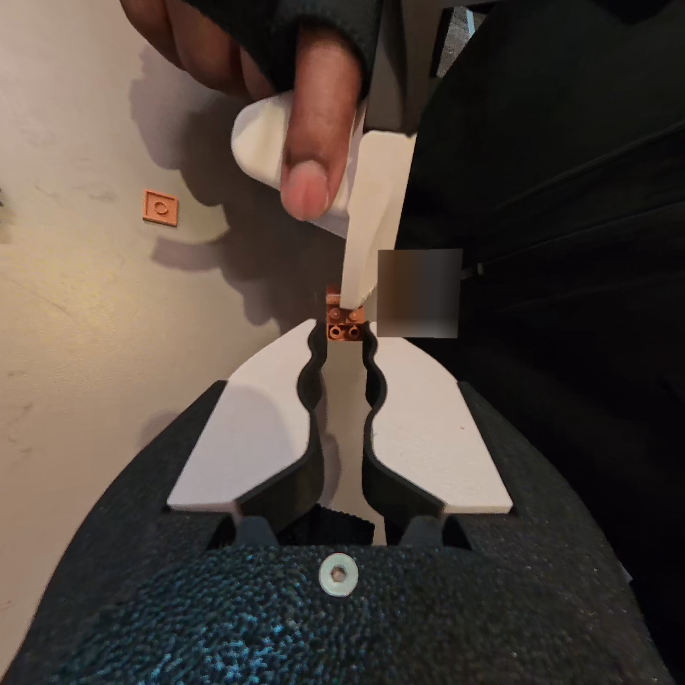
**Question:** What distance is the spot at pixel column 340, row 427 from the camera at?
(1) 229 mm (2) 124 mm (3) 68 mm
**Answer:** 1

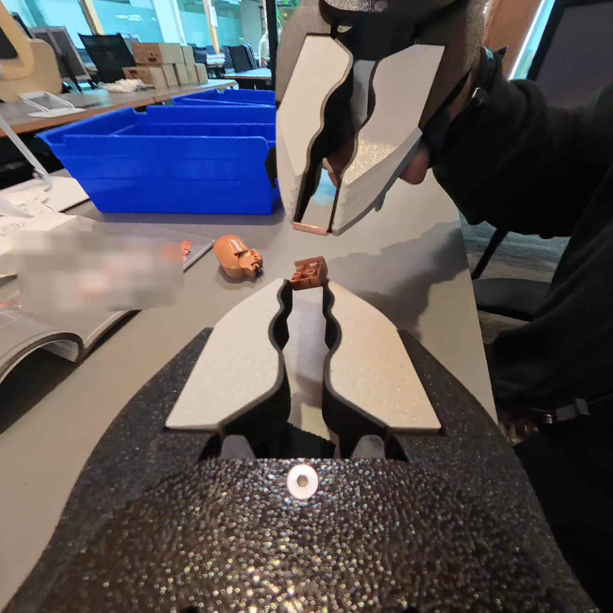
**Question:** What distance is the spot at pixel column 177, row 12 from the camera at?
(1) 2503 mm (2) 4946 mm
**Answer:** 2

